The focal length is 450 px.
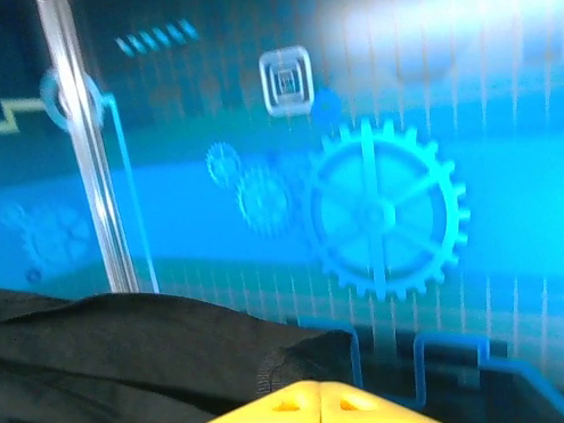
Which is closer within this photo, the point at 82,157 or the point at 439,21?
the point at 439,21

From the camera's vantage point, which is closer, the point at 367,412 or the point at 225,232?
the point at 367,412

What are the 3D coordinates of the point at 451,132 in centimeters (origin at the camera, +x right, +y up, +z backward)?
(23.4, 10.8, -60.6)

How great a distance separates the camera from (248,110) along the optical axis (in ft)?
2.522

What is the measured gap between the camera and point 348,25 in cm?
64.5

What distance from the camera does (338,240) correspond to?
0.740m

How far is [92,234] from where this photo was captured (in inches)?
38.93

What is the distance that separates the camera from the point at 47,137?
91.0 cm

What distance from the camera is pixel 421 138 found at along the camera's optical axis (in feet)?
2.066

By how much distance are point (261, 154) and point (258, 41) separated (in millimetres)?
179

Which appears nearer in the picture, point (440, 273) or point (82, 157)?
point (440, 273)

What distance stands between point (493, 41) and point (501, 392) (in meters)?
0.509

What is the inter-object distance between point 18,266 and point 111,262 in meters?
0.188

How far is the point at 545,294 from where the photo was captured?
58.6 centimetres

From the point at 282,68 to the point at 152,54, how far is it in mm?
275

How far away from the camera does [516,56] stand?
543 millimetres

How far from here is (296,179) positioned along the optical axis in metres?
0.754

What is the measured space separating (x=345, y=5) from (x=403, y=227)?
0.332 metres

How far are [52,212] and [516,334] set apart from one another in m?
0.873

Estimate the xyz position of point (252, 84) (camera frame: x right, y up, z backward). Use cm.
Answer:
(-4.7, 20.7, -75.2)

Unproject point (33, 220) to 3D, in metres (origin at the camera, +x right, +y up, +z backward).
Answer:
(-0.477, -0.019, -0.891)

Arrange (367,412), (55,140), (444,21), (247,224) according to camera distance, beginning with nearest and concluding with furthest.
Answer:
(367,412) < (444,21) < (247,224) < (55,140)

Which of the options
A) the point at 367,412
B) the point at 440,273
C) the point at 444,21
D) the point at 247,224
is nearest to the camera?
the point at 367,412
